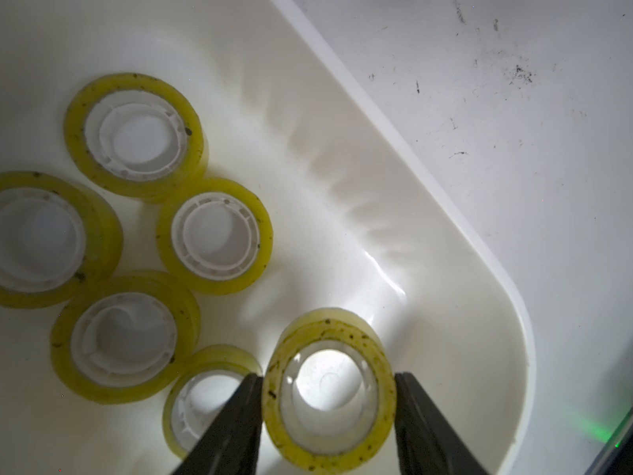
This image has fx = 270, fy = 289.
which nearer point [559, 389] vs point [99, 101]:
Point [99, 101].
point [292, 98] vs point [545, 195] nearer camera:
Point [292, 98].
farther object (point [288, 445] | point [110, 327]):
Point [110, 327].
point [319, 158] camera distance:
12.7 cm.
est. distance point [292, 98] to point [99, 101]:
7.7 cm.
true distance point [559, 389] to point [319, 158]:
24.4 cm.
spatial distance point [110, 327] to point [288, 445]:
8.9 cm.
